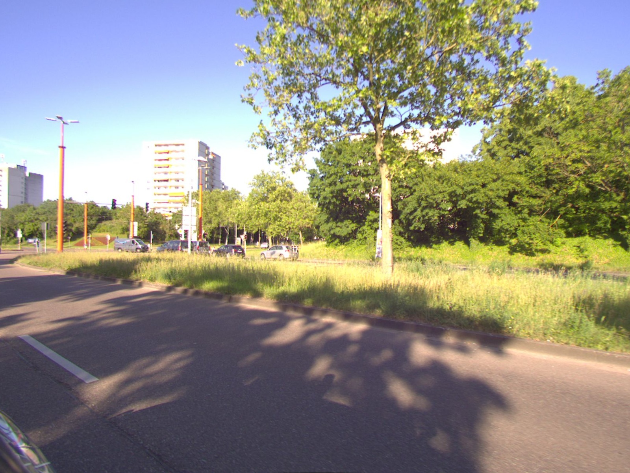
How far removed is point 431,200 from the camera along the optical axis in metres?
31.5

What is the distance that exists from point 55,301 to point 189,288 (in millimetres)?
3116

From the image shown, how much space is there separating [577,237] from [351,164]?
20147 millimetres

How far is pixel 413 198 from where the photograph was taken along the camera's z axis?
36.4 m

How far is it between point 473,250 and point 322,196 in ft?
49.1

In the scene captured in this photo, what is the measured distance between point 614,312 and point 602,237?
93.9ft

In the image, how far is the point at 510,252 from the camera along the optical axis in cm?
3184

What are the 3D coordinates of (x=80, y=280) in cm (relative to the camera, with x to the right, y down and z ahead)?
(-878, 158, 1490)

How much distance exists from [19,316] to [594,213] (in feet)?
113

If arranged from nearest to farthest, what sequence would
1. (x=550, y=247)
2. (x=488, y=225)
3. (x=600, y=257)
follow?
(x=600, y=257) → (x=550, y=247) → (x=488, y=225)

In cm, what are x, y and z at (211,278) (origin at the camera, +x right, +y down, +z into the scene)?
(-302, 117, 1152)

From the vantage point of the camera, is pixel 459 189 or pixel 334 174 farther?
pixel 334 174

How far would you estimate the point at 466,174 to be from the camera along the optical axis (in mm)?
31280

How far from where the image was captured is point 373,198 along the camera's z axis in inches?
1595

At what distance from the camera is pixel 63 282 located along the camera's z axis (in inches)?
553

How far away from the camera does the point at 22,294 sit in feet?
36.7

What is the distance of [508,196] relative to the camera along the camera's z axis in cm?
3395

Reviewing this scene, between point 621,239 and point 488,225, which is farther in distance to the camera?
point 488,225

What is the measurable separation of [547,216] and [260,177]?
2226 inches

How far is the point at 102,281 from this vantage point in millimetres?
14097

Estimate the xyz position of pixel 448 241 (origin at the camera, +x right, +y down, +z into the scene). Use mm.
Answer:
(12715, 478, 37148)

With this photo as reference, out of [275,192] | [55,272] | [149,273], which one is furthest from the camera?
[275,192]
